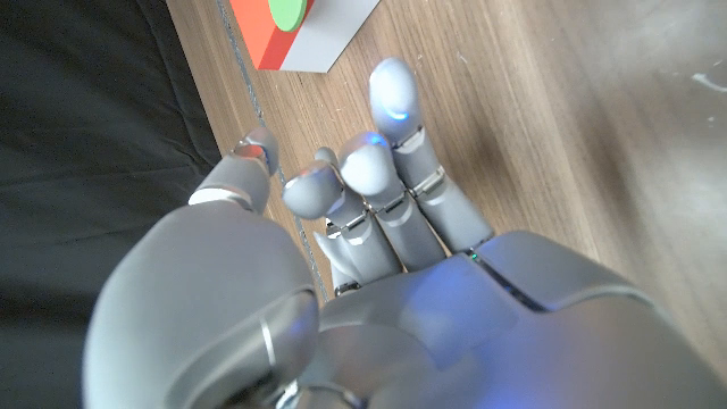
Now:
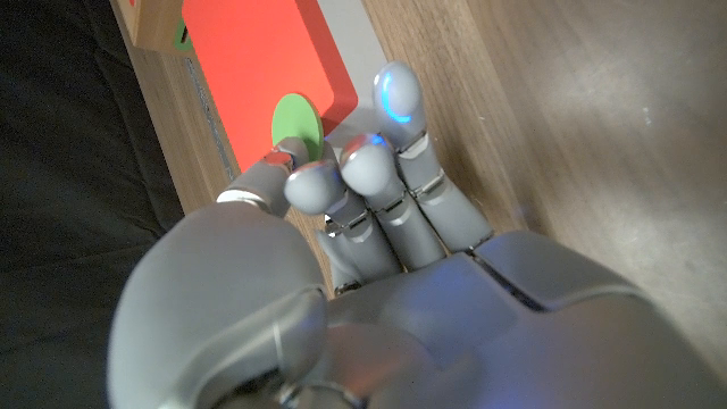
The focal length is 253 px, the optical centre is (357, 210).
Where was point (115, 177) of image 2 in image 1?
[156, 105]
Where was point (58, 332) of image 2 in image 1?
[122, 230]
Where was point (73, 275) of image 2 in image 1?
[129, 186]
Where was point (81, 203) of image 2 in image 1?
[130, 126]
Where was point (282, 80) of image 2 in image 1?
out of view
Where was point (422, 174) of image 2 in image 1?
moved
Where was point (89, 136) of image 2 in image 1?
[132, 66]
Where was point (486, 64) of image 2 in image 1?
out of view
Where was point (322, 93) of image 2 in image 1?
out of view
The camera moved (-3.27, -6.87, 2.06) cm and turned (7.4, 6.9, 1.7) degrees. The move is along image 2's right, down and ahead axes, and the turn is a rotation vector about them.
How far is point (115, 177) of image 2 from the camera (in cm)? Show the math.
In image 1: (156, 105)
Lens distortion: small, but non-square pixels can throw off triangulation
Depth ≈ 50.2 cm
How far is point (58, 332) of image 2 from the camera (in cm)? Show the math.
In image 1: (122, 230)
Lens distortion: small, but non-square pixels can throw off triangulation
Depth ≈ 39.9 cm
